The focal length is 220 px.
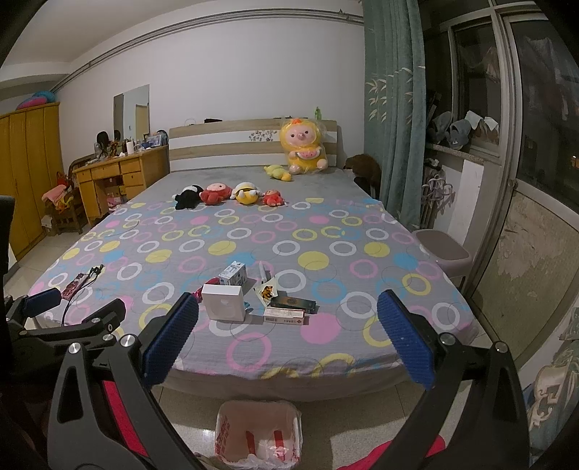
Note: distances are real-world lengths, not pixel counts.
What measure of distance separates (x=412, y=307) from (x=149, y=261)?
0.92 metres

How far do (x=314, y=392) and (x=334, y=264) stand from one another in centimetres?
43.0

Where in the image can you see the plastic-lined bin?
(258, 432)

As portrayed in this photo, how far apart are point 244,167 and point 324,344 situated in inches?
77.66

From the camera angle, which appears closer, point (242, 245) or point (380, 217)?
point (242, 245)

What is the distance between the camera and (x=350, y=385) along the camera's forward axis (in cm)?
46.1

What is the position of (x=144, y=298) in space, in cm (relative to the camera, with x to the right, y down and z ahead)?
(-44.8, 20.4, 56.2)

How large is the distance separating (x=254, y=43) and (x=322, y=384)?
2.65 m

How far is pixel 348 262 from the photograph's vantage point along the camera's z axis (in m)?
0.76

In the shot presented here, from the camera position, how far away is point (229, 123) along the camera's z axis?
2.00 metres

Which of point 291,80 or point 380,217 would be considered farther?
point 291,80

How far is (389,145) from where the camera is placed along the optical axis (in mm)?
1443

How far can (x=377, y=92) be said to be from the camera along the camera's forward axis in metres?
1.62

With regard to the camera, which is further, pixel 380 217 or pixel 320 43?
pixel 320 43

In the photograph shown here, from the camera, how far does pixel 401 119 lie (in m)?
1.19

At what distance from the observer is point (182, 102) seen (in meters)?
1.90

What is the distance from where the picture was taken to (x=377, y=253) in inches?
31.54

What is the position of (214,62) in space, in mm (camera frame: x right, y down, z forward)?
(-781, -1781, 1731)
